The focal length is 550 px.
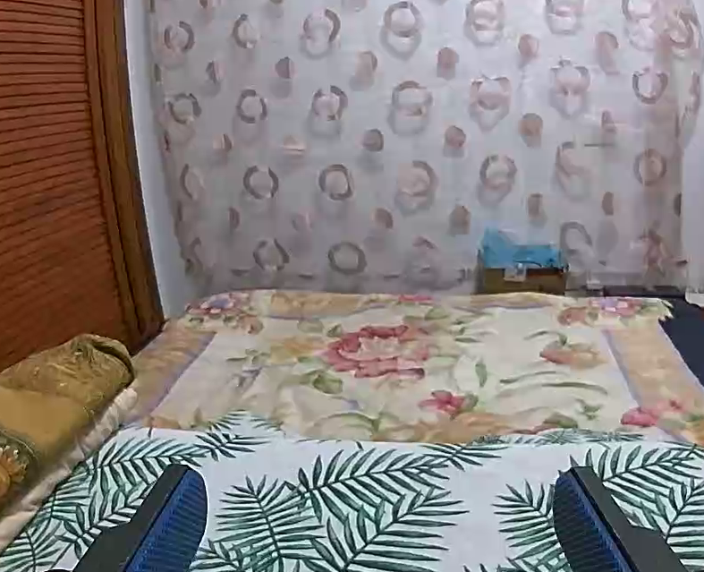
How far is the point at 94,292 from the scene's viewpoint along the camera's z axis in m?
1.098

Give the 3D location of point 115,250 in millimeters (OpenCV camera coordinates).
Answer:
(-524, -86, 1178)

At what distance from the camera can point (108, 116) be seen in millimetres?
1123

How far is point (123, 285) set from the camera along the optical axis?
3.966ft

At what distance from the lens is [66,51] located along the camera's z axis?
95.7 cm

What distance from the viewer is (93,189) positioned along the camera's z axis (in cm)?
108.8

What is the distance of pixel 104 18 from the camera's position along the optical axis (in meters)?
1.060

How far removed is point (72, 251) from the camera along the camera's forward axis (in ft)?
3.354

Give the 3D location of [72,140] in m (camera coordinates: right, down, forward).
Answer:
(-0.560, -0.299, 1.006)

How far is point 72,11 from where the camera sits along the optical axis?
37.57 inches

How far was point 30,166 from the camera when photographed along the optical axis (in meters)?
0.893

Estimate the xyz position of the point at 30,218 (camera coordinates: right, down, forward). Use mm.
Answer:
(-580, -130, 899)
